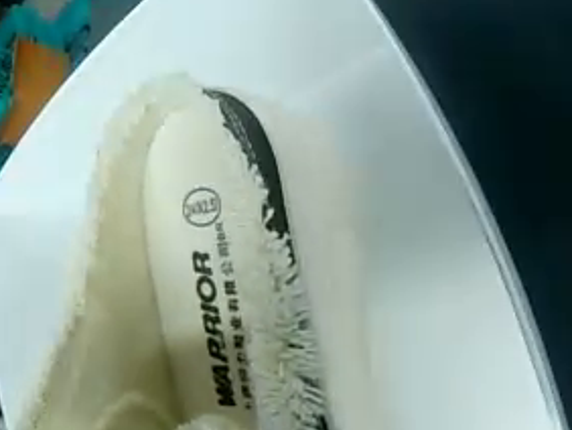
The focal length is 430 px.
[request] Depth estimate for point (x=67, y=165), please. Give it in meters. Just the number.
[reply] 0.268
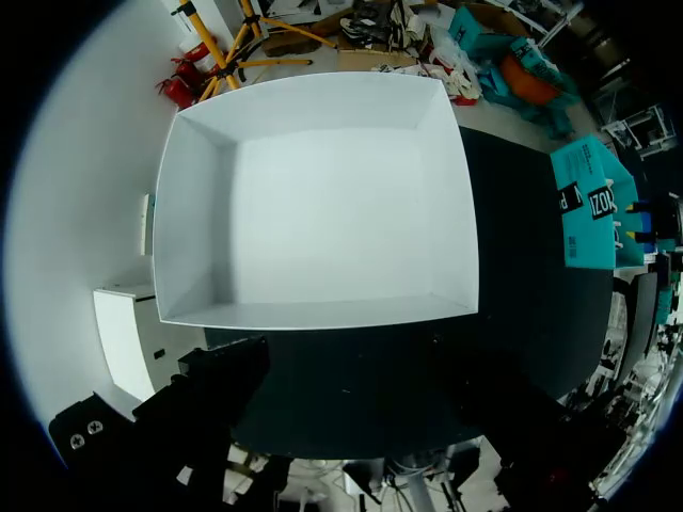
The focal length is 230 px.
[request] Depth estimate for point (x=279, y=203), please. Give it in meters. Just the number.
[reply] 0.342
